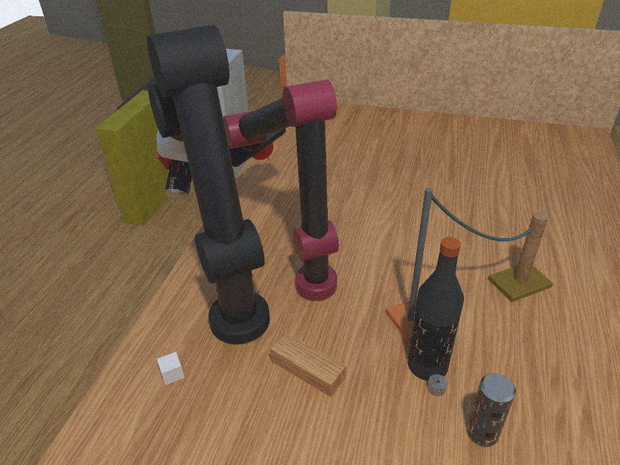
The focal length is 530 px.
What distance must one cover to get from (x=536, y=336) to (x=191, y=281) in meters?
0.74

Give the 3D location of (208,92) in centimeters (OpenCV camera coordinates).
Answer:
(-16.0, -21.9, 83.0)

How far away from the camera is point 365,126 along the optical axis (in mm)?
1770

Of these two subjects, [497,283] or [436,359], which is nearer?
[436,359]

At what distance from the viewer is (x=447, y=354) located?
0.94 metres

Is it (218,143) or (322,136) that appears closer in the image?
(218,143)

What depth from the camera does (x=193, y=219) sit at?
112.95 inches

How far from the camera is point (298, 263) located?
124.4 centimetres

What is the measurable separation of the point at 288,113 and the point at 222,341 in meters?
0.47

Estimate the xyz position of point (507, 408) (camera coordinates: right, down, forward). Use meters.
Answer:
(0.302, 0.270, 0.811)

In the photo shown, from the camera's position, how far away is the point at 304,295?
3.755 feet

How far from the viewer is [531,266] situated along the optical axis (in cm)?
112.6

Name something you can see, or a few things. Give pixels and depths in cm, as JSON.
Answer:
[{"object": "bottle", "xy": [437, 315], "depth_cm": 87.3}, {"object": "can", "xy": [490, 408], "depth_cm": 81.2}, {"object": "block", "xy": [170, 368], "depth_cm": 97.0}, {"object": "gear", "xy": [437, 384], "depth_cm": 94.8}]

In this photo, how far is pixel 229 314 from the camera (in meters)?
1.04

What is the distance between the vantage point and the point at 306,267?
112.1cm

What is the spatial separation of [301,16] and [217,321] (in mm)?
1148

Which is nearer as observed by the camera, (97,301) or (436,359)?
(436,359)

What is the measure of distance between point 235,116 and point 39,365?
1585 millimetres
